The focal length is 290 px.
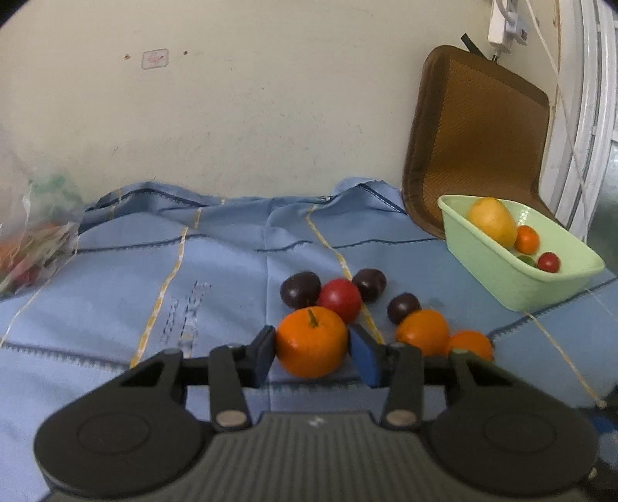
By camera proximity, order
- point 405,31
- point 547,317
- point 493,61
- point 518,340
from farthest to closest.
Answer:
point 493,61 > point 405,31 > point 547,317 > point 518,340

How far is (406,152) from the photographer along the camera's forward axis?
0.381m

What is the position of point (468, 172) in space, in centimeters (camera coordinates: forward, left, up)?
(40.2, -24.6, 15.2)

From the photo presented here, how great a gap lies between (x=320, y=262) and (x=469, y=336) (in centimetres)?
14.3

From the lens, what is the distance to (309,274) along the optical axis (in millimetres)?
200

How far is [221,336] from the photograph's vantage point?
171 mm

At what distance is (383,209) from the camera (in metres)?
0.395

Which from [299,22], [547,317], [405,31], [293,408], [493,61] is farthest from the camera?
[493,61]

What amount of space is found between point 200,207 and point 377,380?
0.307 m

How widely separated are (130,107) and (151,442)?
0.364 meters

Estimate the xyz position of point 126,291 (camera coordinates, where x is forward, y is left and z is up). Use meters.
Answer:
(0.198, 0.156, -0.021)

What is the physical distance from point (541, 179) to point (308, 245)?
0.583 meters

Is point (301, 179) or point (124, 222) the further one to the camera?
point (301, 179)

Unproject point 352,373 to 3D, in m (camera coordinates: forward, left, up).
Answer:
(0.155, -0.020, -0.061)

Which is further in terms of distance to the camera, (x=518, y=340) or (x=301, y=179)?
(x=301, y=179)

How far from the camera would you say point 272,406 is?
13.3 centimetres

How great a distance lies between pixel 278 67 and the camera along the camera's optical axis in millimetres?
281

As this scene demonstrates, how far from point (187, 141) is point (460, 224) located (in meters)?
0.322

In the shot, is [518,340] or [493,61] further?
[493,61]

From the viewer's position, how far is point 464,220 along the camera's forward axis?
0.237m

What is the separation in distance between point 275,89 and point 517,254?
35.5 cm

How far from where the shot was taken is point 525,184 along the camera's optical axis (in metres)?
0.455

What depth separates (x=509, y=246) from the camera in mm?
265
